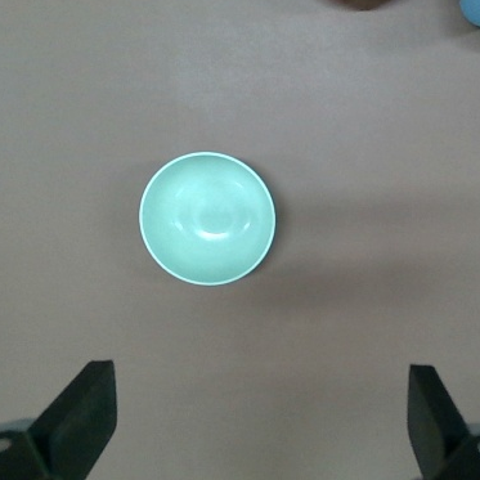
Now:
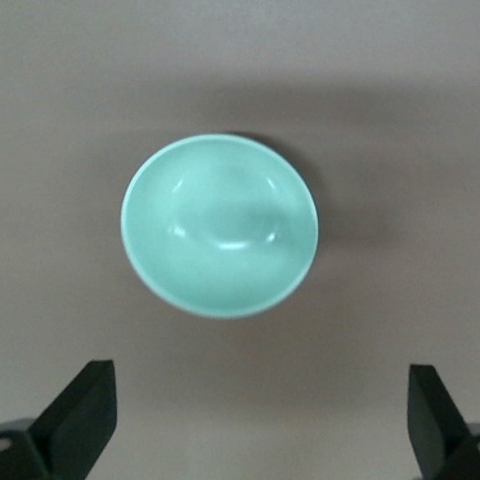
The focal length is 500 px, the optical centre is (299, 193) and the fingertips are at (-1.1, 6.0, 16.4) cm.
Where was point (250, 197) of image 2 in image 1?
[230, 202]
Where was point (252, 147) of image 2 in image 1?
[230, 161]
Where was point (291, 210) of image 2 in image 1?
[258, 209]
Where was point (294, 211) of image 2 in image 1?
[260, 209]
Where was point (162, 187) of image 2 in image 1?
[168, 193]
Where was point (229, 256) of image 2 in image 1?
[216, 243]
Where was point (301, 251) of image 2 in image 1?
[265, 235]
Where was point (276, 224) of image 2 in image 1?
[248, 219]
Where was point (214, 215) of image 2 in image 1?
[205, 216]
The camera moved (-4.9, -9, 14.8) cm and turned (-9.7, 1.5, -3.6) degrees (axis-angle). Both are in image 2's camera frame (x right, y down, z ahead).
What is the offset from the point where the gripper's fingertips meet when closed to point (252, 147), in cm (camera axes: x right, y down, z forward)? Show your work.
Match in image 1: (230, 161)
Lens distortion: small
With the camera's turn undone = (230, 161) rotated by (9.7, -1.5, 3.6) degrees = (220, 69)
Parallax in y = 69 - 147 = -78 px
Pixels from centre = 69 - 193 = -124 px
Depth = (focal length · move down - pixels from centre · move ahead) / parallax = (500 · (-9) - (-124) · 14.8) / (-78) = (-4500 - (-1835.2)) / (-78) = -2664.8 / (-78) = 34.2 cm
Right of the camera = (x - centre x) · depth / focal length = (252 - 299) · 34.2 / 500 = -3.2 cm
Down from the camera = (y - centre y) · depth / focal length = (147 - 193) · 34.2 / 500 = -3.1 cm
From the fingertips = (right, down, depth) - fingertips = (-3.2, -3.1, 34.2) - (-1.1, 6.0, 16.4) = (-2.1, -9.1, 17.8) cm
Between the fingers? no
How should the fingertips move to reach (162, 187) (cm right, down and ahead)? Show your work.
Match in image 1: (168, 193)
Lens distortion: small
With the camera's turn undone = (168, 193) rotated by (9.7, -1.5, 3.6) degrees = (155, 98)
Parallax in y = 98 - 187 = -89 px
Pixels from centre = 98 - 193 = -95 px
Depth = (focal length · move down - pixels from centre · move ahead) / parallax = (500 · (-9) - (-95) · 14.8) / (-89) = (-4500 - (-1406)) / (-89) = -3094 / (-89) = 34.8 cm
Right of the camera = (x - centre x) · depth / focal length = (162 - 299) · 34.8 / 500 = -9.5 cm
Down from the camera = (y - centre y) · depth / focal length = (187 - 193) · 34.8 / 500 = -0.4 cm
From the fingertips = (right, down, depth) - fingertips = (-9.5, -0.4, 34.8) - (-1.1, 6.0, 16.4) = (-8.4, -6.4, 18.4) cm
Between the fingers? no
